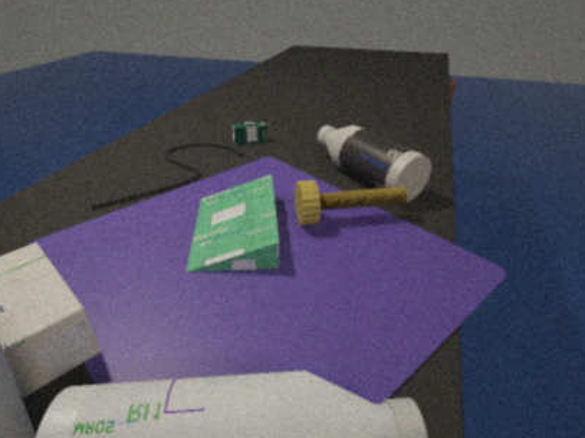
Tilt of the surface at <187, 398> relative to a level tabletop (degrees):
13
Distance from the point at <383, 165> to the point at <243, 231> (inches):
7.5
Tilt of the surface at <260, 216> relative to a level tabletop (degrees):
19
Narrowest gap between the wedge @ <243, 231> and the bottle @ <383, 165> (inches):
4.2
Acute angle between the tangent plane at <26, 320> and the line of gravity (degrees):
90
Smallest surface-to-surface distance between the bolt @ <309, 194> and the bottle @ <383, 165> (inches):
0.2
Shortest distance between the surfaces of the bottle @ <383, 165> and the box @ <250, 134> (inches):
3.7
